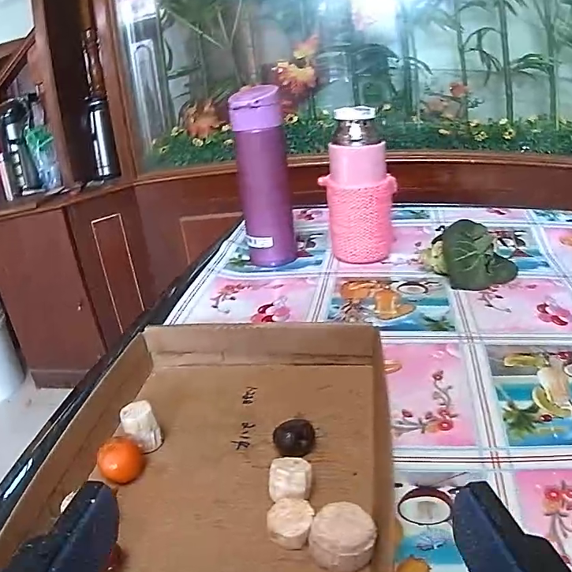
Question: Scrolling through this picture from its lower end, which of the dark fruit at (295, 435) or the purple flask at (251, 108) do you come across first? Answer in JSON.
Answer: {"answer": "the dark fruit"}

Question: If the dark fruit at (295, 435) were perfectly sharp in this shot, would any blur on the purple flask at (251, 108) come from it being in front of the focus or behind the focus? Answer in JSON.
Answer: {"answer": "behind the focus"}

